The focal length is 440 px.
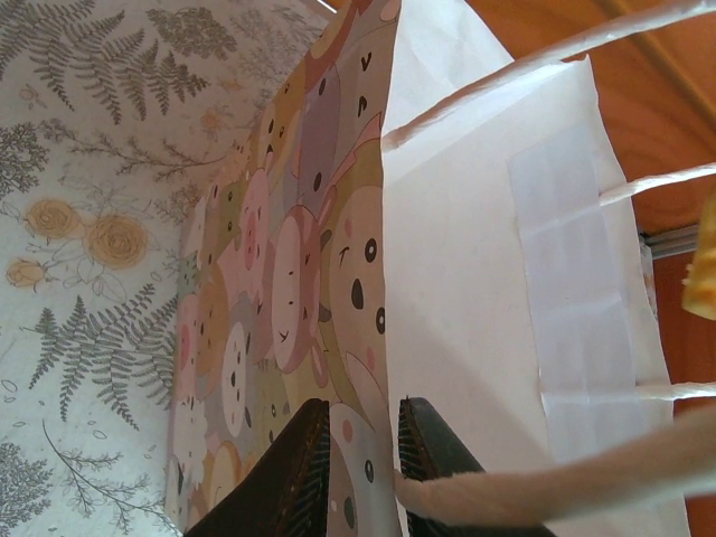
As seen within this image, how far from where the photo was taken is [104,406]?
0.926 feet

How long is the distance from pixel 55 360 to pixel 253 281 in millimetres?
176

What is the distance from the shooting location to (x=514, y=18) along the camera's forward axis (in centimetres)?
49.5

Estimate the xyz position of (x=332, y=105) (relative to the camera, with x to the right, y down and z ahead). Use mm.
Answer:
(-8, -50, 135)

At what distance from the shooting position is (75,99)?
1.031 ft

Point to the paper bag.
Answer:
[470,313]

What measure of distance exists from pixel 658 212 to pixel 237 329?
84.2cm

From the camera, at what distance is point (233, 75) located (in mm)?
393

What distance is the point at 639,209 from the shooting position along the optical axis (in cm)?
78.5

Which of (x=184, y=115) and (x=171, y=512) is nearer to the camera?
(x=171, y=512)

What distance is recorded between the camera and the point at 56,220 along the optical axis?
0.955 ft

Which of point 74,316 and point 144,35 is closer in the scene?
point 74,316

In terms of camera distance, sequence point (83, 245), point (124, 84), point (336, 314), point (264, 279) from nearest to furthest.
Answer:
point (336, 314), point (264, 279), point (83, 245), point (124, 84)

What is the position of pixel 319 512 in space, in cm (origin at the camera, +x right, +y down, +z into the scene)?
(-0.7, 4.4, 7.8)

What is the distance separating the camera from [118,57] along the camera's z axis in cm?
33.9

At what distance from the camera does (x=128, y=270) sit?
1.012 feet

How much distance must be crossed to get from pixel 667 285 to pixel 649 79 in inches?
17.03

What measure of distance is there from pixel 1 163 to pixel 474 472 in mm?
346
